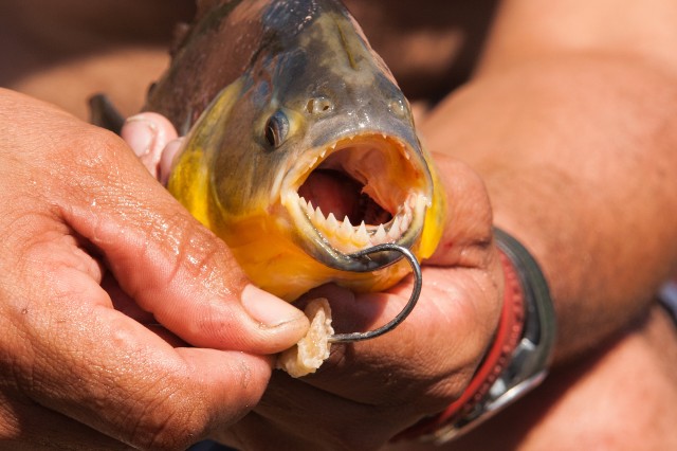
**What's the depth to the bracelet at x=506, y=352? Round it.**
18 inches

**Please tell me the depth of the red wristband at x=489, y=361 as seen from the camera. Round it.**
18 inches

